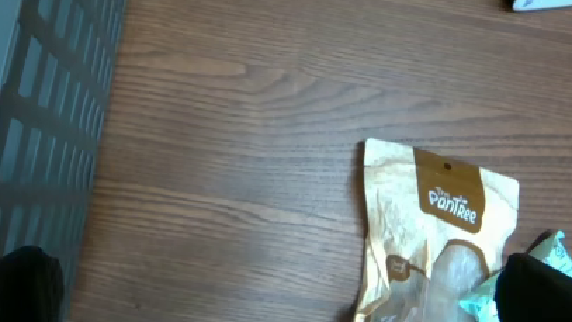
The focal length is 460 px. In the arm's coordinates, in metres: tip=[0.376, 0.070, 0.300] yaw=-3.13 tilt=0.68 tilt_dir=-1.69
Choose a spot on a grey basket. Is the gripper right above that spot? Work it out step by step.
Grey basket: pixel (6, 28)
Spot straight below the gripper: (236, 229)
Gap right in the picture ~ -0.081 m
Gap up in the picture ~ 0.070 m
Picture right, in the arm's axes = (cos(yaw), sin(yaw)) = (cos(-3.13), sin(-3.13)) = (-1.000, -0.012)
Picture up, in the arm's axes = (-sin(yaw), cos(yaw)) = (0.012, -1.000)
Move = gap right * picture right + gap up * picture up = -0.081 * (-1.000, -0.012) + 0.070 * (0.012, -1.000) = (0.082, -0.069) m
Goal = tip + move = (0.376, 0.070) + (0.082, -0.069) = (0.458, 0.001) m
Distance to move = sqrt(0.082**2 + (-0.069)**2) = 0.107 m
Lined up (within 0.02 m)? 0.107 >= 0.02, so no
